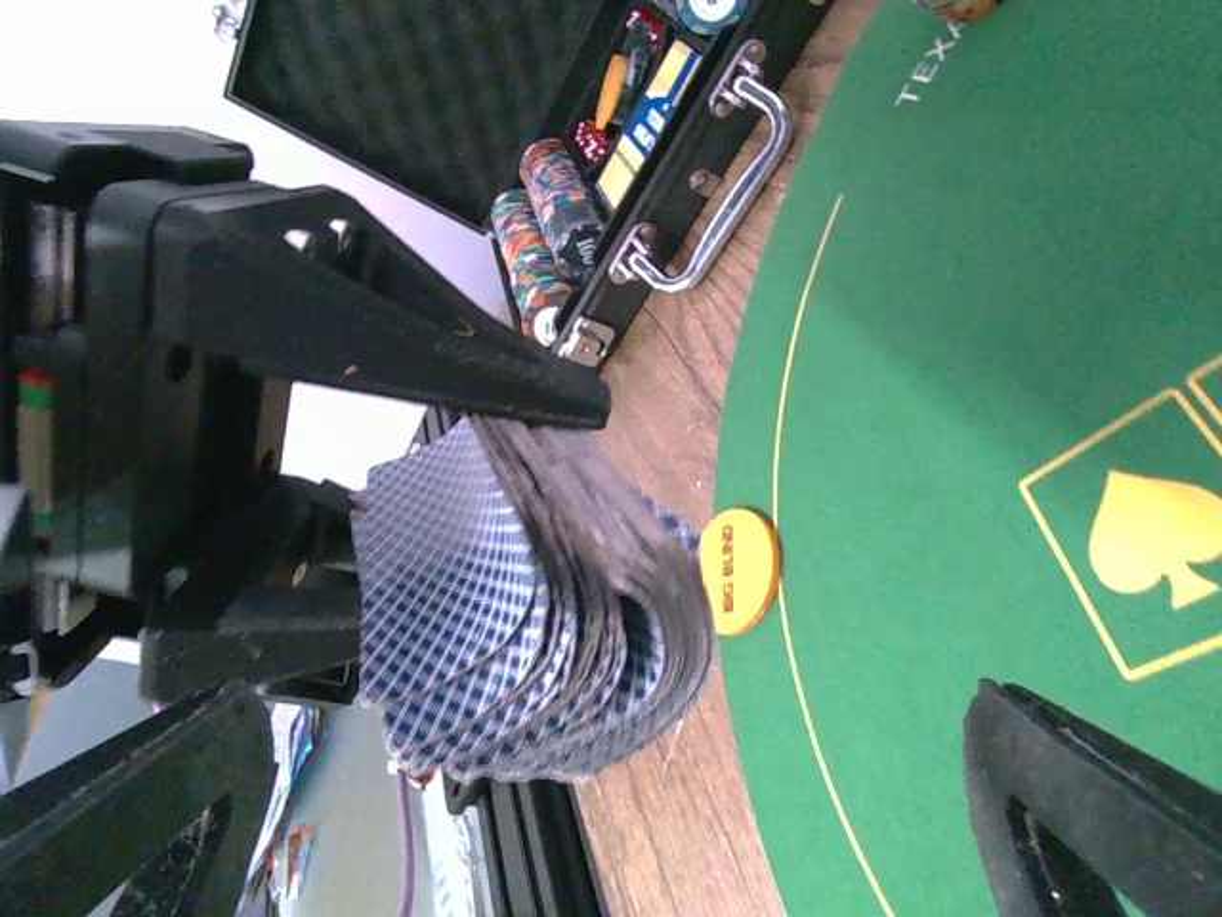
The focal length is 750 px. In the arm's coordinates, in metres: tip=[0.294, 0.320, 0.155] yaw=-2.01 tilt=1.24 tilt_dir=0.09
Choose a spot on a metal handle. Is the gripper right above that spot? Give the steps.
Metal handle: at (739, 90)
Spot straight below the gripper: (1141, 794)
Error right in the image: about -0.059 m
Error up in the image: about 0.295 m
Image right, in the arm's axes = (cos(yaw), sin(yaw)) = (cos(-2.01), sin(-2.01)) = (-0.425, -0.905)
Image up, in the arm's axes = (-sin(yaw), cos(yaw)) = (0.905, -0.425)
Move = error right * image right + error up * image up = -0.059 * (-0.425, -0.905) + 0.295 * (0.905, -0.425) = (0.292, -0.072) m
Target = tip + move = (0.294, 0.320) + (0.292, -0.072) = (0.586, 0.248) m
Distance to move = sqrt(0.292^2 + (-0.072)^2) = 0.301 m
Lined up (within 0.02 m)? 0.301 >= 0.02, so no
